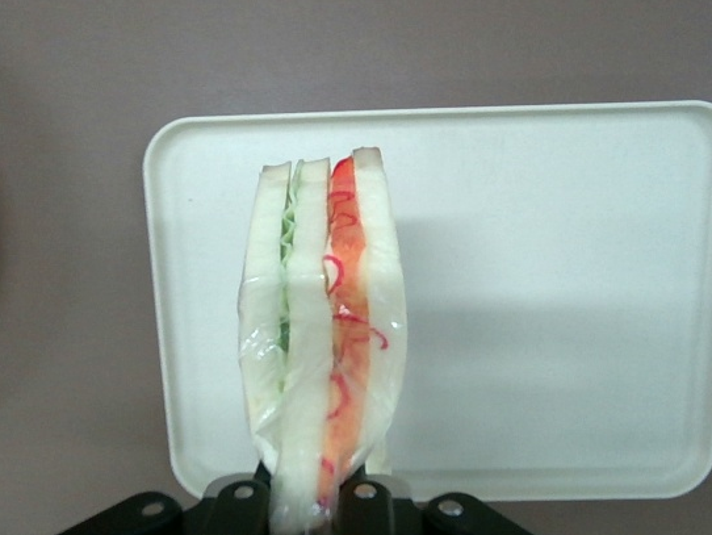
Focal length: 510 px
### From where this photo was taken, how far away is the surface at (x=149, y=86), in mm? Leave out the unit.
335

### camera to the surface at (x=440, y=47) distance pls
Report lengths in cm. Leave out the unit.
32.4

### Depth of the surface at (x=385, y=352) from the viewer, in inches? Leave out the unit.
5.5

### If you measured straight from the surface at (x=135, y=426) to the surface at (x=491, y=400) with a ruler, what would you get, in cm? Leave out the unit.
25.6

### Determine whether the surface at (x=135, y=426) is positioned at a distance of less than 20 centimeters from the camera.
No

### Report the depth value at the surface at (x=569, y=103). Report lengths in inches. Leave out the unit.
12.8

